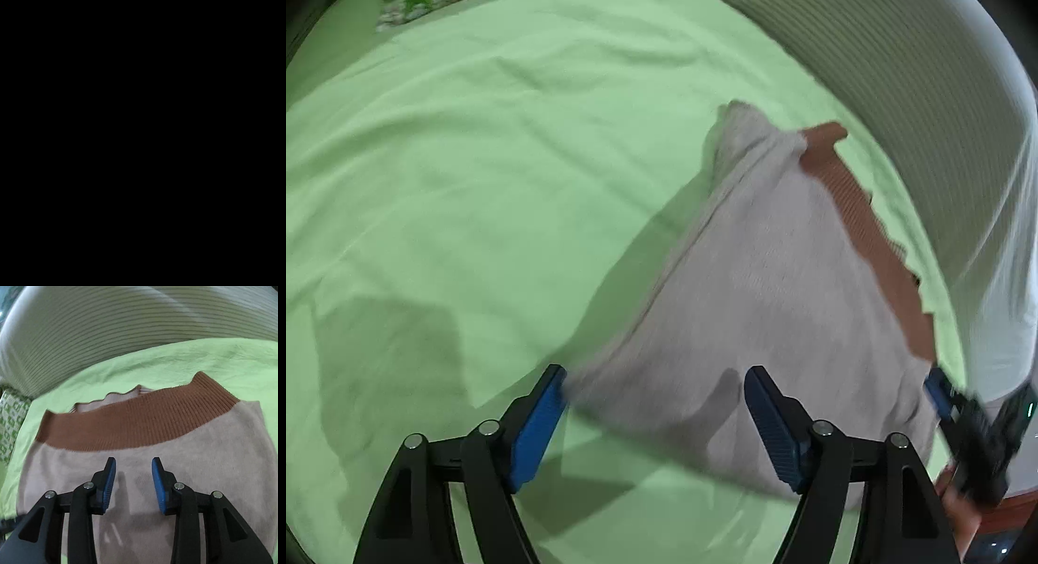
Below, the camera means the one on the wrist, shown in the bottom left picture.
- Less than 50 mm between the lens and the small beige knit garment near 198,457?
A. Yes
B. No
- B
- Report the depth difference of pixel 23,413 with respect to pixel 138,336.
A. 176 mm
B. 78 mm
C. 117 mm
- A
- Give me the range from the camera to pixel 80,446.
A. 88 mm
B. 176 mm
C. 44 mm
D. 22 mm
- B
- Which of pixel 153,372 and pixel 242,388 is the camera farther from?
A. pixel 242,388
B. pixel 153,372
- B
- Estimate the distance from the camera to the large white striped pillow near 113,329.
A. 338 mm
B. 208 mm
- B
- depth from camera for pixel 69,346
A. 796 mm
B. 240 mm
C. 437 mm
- B
